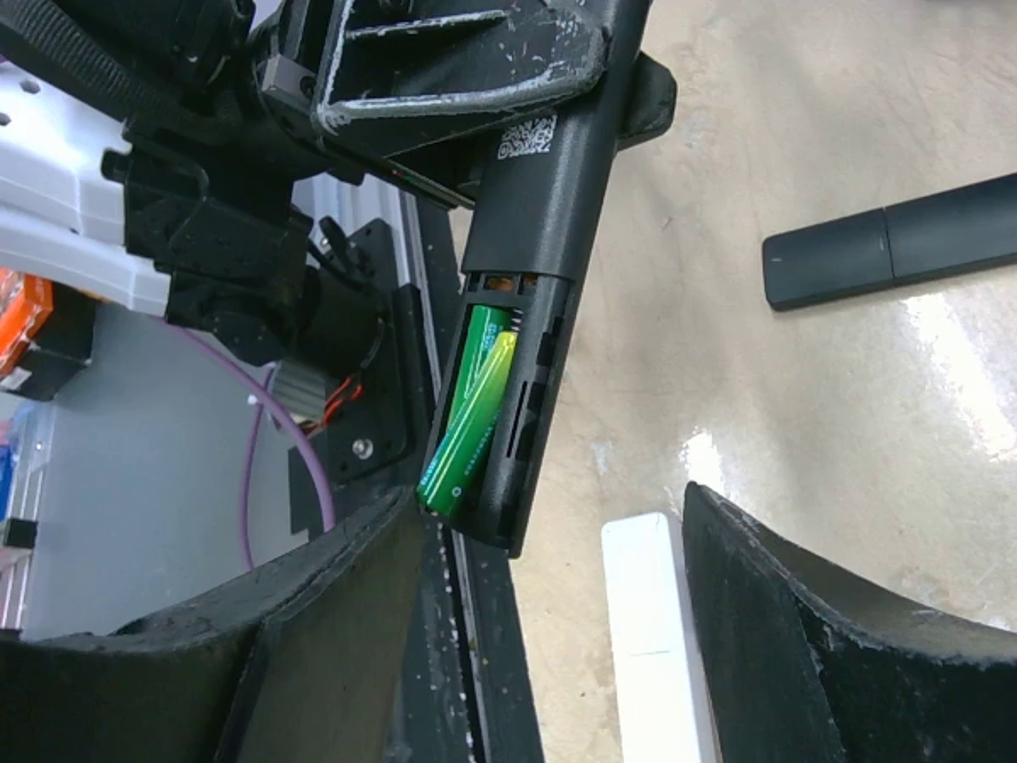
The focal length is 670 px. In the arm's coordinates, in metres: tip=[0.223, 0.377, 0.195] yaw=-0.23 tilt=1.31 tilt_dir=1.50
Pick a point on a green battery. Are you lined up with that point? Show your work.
Green battery: at (450, 473)
Spot straight below the gripper: (549, 497)
Gap right in the image ≈ -0.017 m
Gap up in the image ≈ 0.004 m
Image right, in the arm's axes = (cos(yaw), sin(yaw)) = (cos(-0.23), sin(-0.23)) = (0.974, -0.228)
Image up, in the arm's axes = (-sin(yaw), cos(yaw)) = (0.228, 0.974)
Move = gap right × image right + gap up × image up = -0.017 × (0.974, -0.228) + 0.004 × (0.228, 0.974) = (-0.016, 0.008) m
Goal = tip + move = (0.223, 0.377) + (-0.016, 0.008) = (0.207, 0.385) m
Distance to move = √((-0.016)² + 0.008²) = 0.018 m
Lined up (within 0.02 m)? 0.018 < 0.02, so yes
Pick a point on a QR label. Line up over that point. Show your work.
QR label: at (533, 136)
Spot straight below the gripper: (549, 497)
Gap right in the image ≈ 0.013 m (measured parallel to the ground, though from here the point appears left of the landing spot)
Gap up in the image ≈ 0.074 m
Image right, in the arm's axes = (cos(yaw), sin(yaw)) = (cos(-0.23), sin(-0.23)) = (0.974, -0.228)
Image up, in the arm's axes = (-sin(yaw), cos(yaw)) = (0.228, 0.974)
Move = gap right × image right + gap up × image up = 0.013 × (0.974, -0.228) + 0.074 × (0.228, 0.974) = (0.030, 0.069) m
Goal = tip + move = (0.223, 0.377) + (0.030, 0.069) = (0.253, 0.446) m
Distance to move = √(0.030² + 0.069²) = 0.075 m
Lined up already (within 0.02 m)? 0.075 ≥ 0.02, so no
